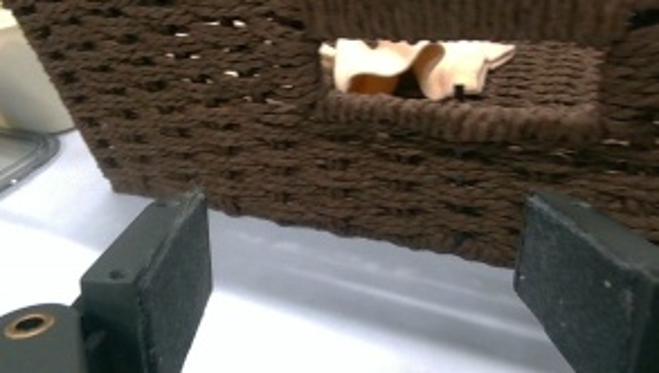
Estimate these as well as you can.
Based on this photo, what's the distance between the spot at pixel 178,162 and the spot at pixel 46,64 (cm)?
8
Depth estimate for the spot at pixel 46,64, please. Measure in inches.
9
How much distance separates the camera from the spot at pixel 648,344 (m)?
0.07
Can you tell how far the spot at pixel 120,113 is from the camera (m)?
0.22
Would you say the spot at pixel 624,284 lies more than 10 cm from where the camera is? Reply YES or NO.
NO
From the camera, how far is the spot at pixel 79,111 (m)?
0.23
